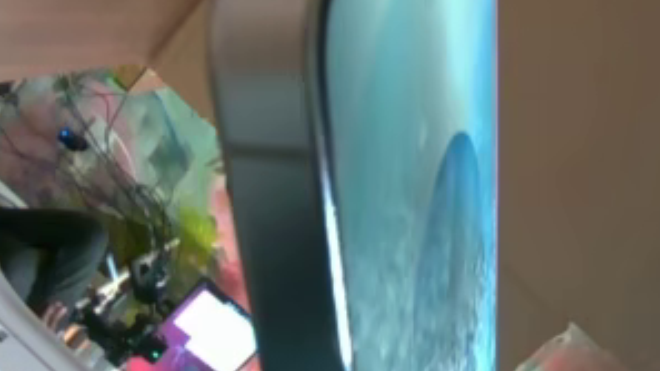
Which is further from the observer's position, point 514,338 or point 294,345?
point 514,338

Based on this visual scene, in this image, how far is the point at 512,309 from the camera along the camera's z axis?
0.933 metres

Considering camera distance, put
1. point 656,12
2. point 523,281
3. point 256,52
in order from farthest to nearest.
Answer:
point 523,281 > point 656,12 > point 256,52

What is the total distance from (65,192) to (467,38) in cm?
269.5

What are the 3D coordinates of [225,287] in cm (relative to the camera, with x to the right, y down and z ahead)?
(-37.1, 37.6, 275.5)

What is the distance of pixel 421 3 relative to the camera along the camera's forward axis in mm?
66

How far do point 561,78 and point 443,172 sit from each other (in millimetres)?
817

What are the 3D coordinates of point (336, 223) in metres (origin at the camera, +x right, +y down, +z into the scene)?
(0.001, 0.003, 0.050)

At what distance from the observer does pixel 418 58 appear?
0.066 meters

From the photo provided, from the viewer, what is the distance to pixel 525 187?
887mm

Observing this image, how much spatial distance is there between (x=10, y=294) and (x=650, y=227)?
70.1cm

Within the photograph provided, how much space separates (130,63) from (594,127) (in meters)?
0.583

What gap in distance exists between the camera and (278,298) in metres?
0.053

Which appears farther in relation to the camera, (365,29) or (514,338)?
(514,338)

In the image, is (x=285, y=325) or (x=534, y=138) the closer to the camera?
(x=285, y=325)

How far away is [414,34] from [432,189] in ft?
0.060

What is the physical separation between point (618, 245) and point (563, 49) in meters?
0.257

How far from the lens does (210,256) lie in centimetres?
274.4

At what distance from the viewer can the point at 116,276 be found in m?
2.345

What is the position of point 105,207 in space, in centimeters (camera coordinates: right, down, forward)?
(-73.8, 7.4, 257.1)

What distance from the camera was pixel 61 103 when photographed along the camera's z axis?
8.493 ft

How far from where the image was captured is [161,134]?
263.3 cm

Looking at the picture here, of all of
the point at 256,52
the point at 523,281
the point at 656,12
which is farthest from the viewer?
the point at 523,281
